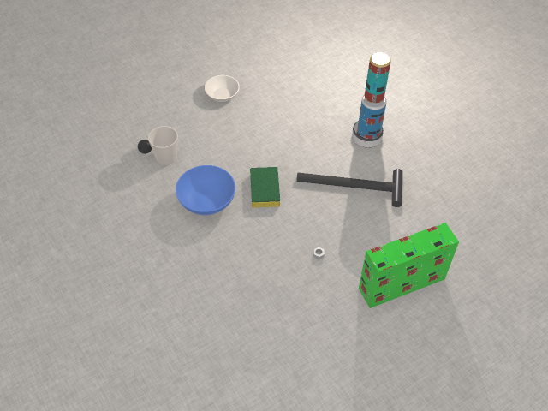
Estimate depth: the spot at (413, 218). Answer in meters. Close to 1.87 m.
Please report the distance between the lens and the box at pixel (407, 265). Answer in meters. About 1.62 m.
Let me know the depth of the sponge at pixel (265, 187). Answer in meters. Approximately 1.89 m.
How far is the bowl at pixel (222, 87) from where the picture was taken (meters)? Maybe 2.15 m.
Camera distance of the spot at (461, 342) (meters)? It's about 1.66 m away.
Please compute the straight-line distance between the spot at (461, 342) and the box at pixel (407, 265). Answer in meters. 0.23 m
